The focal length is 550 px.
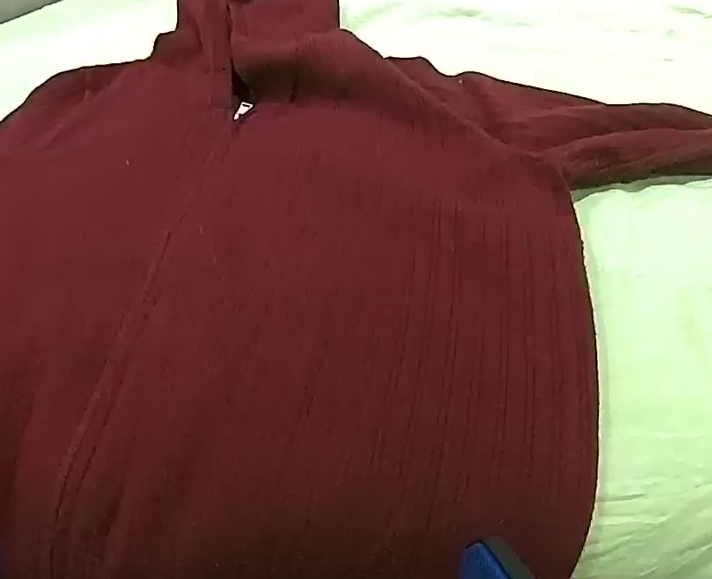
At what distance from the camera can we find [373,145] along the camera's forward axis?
1.172 ft

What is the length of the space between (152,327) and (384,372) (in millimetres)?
121

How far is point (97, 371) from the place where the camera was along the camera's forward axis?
247mm

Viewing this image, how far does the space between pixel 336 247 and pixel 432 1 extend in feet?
1.264

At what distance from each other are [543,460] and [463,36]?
0.416 meters

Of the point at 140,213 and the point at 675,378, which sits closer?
the point at 675,378

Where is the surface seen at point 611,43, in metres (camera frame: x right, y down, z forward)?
(0.272, -0.255, 0.474)

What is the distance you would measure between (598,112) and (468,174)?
0.132m

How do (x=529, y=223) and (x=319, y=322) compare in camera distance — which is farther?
(x=529, y=223)

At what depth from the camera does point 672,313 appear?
0.795ft

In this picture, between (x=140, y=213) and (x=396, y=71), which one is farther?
(x=396, y=71)

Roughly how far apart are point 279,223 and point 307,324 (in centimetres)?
8.0

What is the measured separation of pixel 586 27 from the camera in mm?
495

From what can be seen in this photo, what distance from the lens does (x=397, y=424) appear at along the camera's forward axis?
0.214 metres

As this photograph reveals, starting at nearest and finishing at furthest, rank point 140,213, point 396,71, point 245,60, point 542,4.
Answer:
1. point 140,213
2. point 396,71
3. point 245,60
4. point 542,4

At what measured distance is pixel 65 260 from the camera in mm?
301

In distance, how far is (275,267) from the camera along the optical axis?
28.5cm

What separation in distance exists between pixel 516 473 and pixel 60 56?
640mm

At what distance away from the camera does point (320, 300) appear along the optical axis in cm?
26.5

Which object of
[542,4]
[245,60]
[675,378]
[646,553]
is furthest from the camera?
[542,4]

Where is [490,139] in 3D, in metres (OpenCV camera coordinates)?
(0.090, -0.098, 0.341)

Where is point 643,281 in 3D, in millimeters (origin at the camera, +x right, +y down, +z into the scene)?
(152, -10, 258)

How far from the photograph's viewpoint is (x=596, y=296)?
0.256m
